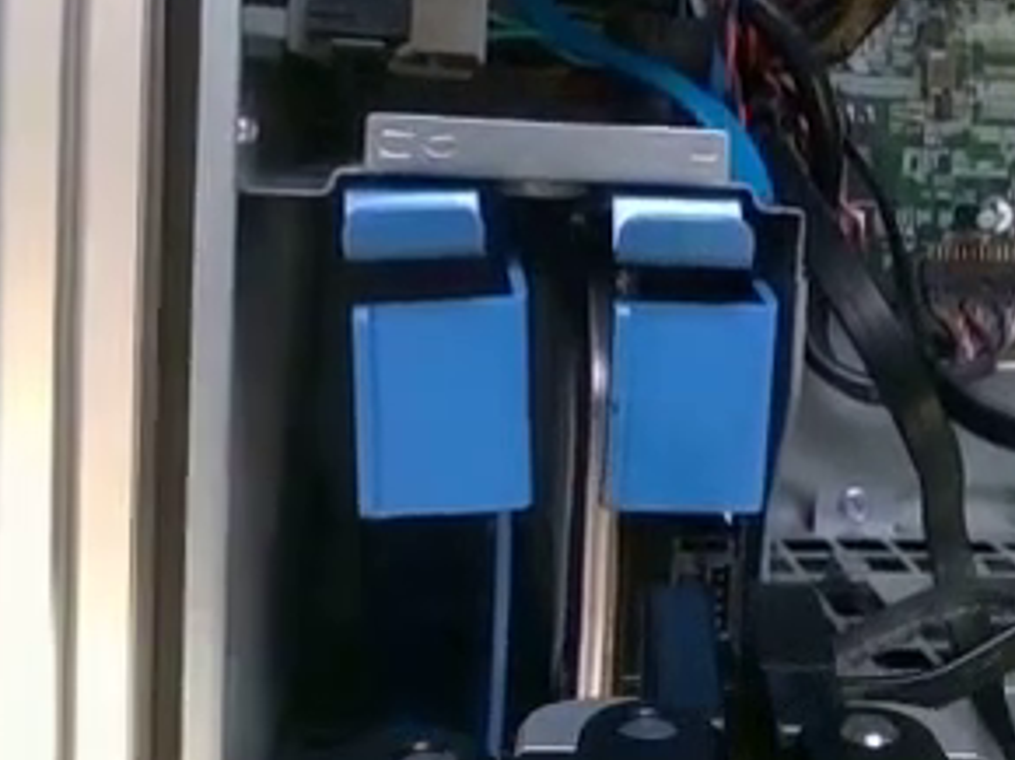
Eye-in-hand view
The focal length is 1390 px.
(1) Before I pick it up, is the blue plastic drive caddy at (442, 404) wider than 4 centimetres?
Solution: nope
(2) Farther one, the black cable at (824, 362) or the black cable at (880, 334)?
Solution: I'd go with the black cable at (824, 362).
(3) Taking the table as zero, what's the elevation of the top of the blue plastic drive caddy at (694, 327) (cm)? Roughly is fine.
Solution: Its top is 17 centimetres up.
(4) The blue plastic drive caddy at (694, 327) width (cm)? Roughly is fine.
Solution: About 2 centimetres, judging by the image.
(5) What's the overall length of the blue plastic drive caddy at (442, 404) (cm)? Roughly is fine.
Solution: That's around 4 centimetres.
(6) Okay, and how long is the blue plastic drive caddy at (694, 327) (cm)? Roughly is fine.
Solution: 4 centimetres.
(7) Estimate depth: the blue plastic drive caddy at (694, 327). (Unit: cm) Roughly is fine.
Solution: Somewhere near 17 centimetres.
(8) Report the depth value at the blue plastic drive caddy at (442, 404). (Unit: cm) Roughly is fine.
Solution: Roughly 17 centimetres from the viewpoint.
